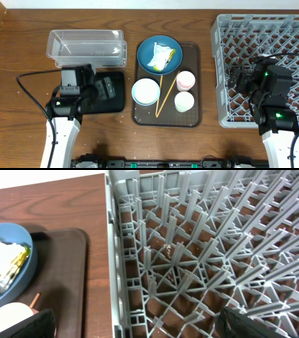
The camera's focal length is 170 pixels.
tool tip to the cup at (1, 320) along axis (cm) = 10.3
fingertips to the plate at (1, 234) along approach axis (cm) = 29.0
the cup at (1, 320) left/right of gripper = left
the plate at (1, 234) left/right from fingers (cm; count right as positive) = -29.9
